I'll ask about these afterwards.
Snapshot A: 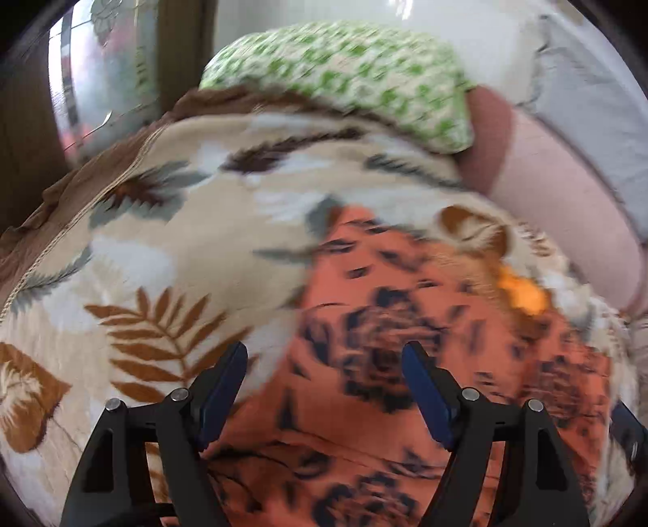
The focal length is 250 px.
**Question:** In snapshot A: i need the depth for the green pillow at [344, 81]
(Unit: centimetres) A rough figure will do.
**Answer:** 28

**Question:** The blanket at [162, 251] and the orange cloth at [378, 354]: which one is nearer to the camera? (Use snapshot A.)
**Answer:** orange cloth

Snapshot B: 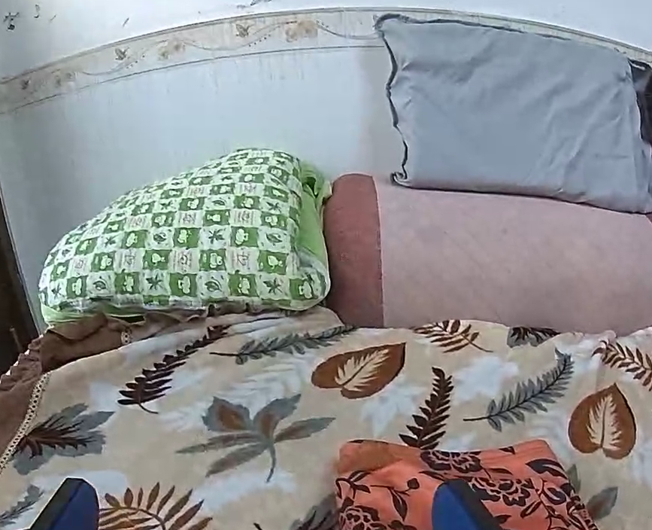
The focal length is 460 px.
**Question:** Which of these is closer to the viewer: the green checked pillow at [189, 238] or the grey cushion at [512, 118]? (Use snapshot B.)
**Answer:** green checked pillow

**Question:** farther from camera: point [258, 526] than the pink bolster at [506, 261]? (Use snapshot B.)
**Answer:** no

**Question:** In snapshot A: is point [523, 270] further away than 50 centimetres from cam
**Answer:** no

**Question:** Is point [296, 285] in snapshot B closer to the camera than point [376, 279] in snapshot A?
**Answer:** no

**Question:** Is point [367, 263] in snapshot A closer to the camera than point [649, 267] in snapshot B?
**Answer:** yes

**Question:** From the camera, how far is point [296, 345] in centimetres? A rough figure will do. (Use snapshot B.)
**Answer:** 69

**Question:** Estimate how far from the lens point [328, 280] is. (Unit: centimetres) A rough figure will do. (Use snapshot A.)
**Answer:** 15

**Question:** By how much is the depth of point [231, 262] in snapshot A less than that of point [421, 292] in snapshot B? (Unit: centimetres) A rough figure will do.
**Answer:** 60

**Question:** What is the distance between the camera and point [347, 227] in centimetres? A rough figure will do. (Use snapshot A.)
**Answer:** 19

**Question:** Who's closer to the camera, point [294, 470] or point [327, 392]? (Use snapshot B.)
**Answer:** point [294, 470]

